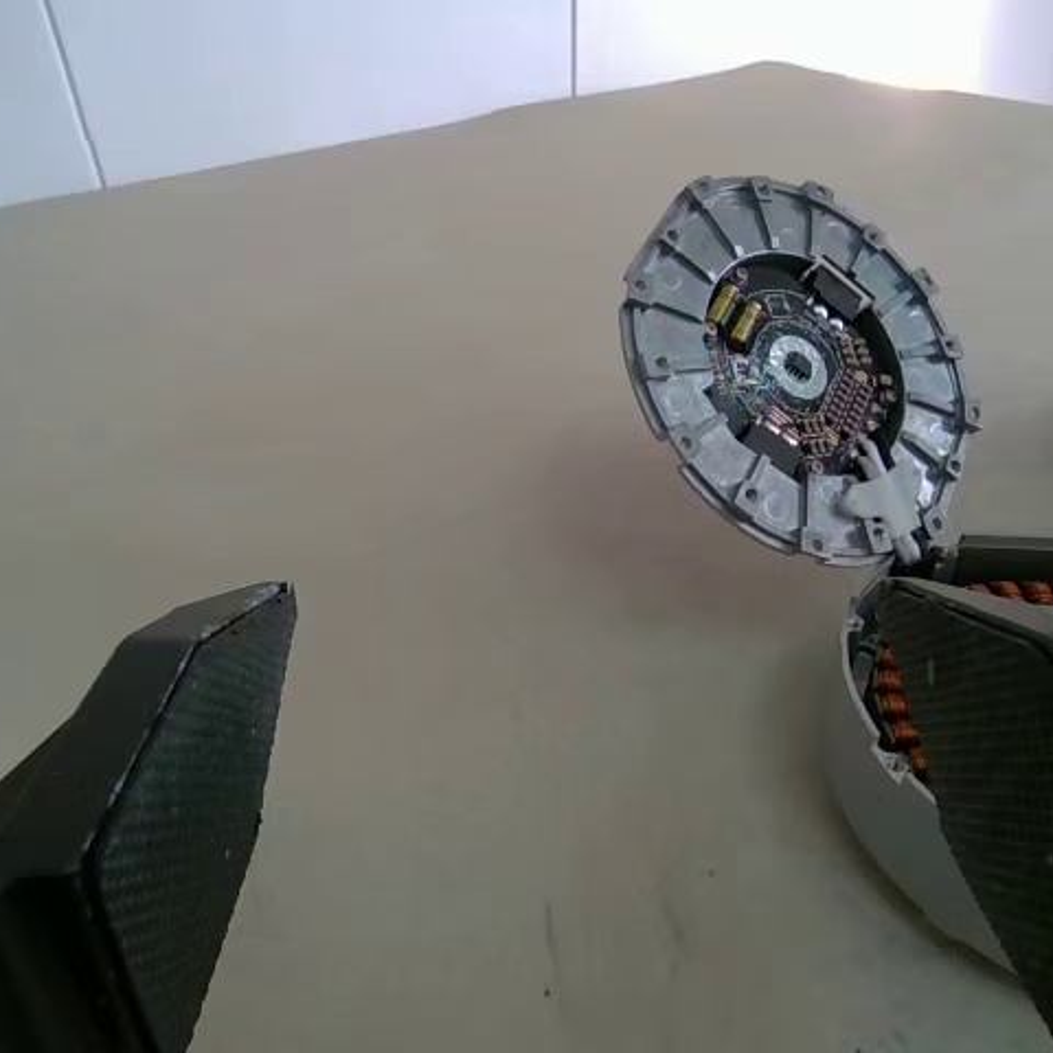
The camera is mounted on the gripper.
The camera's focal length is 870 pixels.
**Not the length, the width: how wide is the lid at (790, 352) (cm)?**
8.0 cm

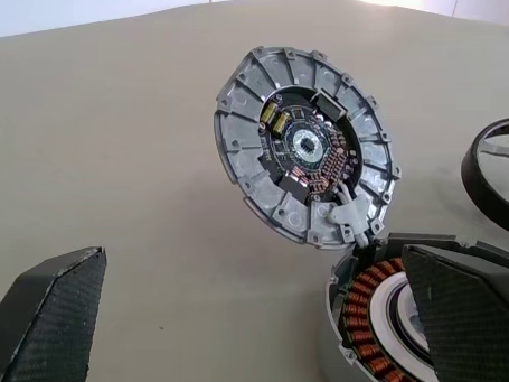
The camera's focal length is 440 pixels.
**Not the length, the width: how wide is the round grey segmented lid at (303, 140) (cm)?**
7.9 cm

